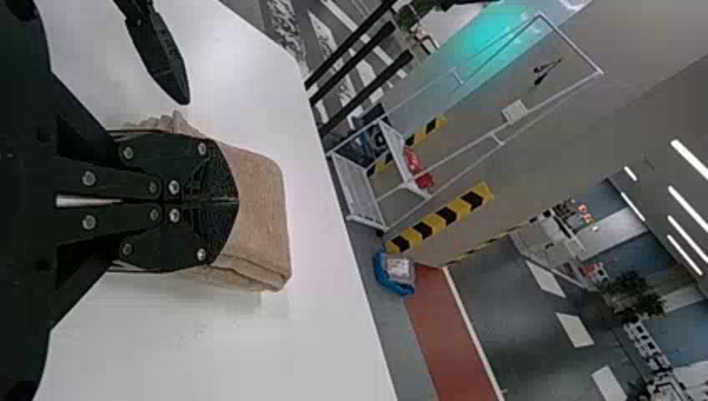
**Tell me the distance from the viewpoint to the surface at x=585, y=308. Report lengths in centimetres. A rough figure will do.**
860 cm, roughly.

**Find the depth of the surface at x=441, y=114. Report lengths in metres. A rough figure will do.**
2.54 m.

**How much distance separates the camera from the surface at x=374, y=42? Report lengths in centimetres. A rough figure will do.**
Close to 243 cm.

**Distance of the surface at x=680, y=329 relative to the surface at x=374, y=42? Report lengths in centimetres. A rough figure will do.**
About 1390 cm, straight-line.

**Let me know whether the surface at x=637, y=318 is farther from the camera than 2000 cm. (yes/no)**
No

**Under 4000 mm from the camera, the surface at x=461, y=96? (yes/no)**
Yes

